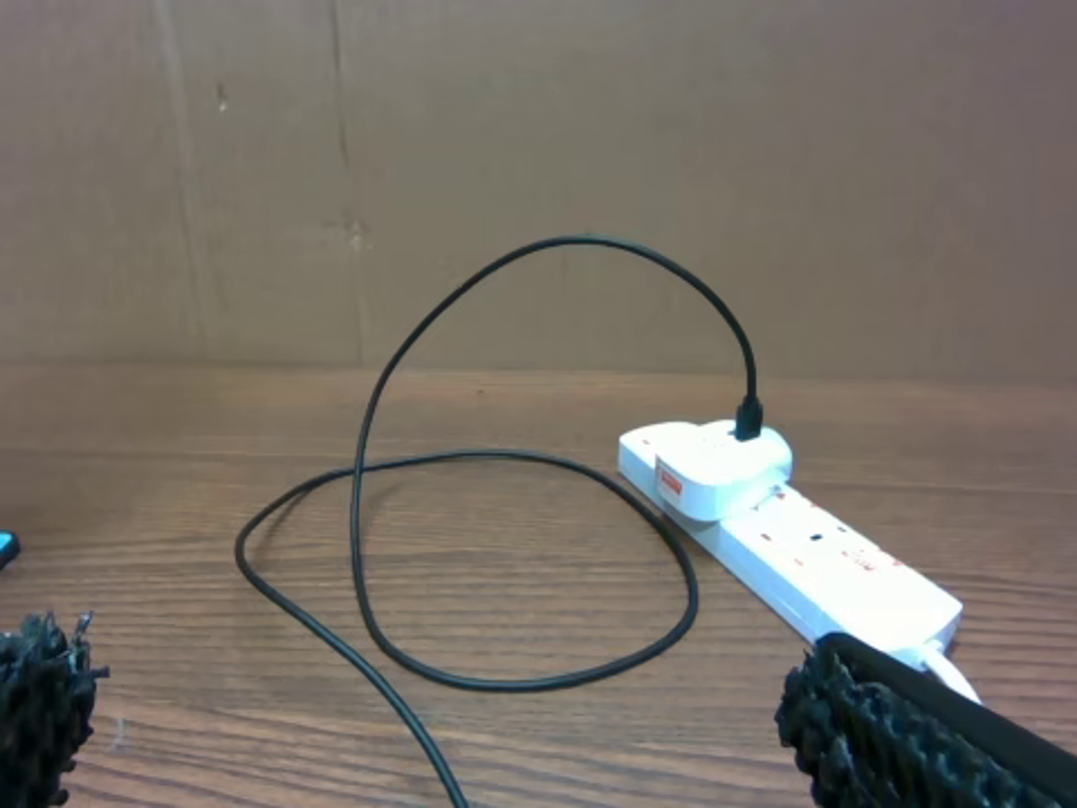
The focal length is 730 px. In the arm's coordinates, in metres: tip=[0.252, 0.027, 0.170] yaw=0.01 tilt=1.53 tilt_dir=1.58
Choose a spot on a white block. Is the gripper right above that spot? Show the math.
White block: at (705, 467)
Spot straight below the gripper: below the image
Gap right in the image ≈ 0.125 m
Gap up in the image ≈ 0.255 m
Image right, in the arm's axes = (cos(yaw), sin(yaw)) = (cos(0.01), sin(0.01)) = (1.000, 0.010)
Image up, in the arm's axes = (-sin(yaw), cos(yaw)) = (-0.010, 1.000)
Move = gap right * image right + gap up * image up = 0.125 * (1.000, 0.010) + 0.255 * (-0.010, 1.000) = (0.122, 0.256) m
Target = tip + move = (0.252, 0.027) + (0.122, 0.256) = (0.374, 0.283) m
Distance to move = sqrt(0.122^2 + 0.256^2) = 0.284 m
Lined up (within 0.02 m)? 0.284 >= 0.02, so no
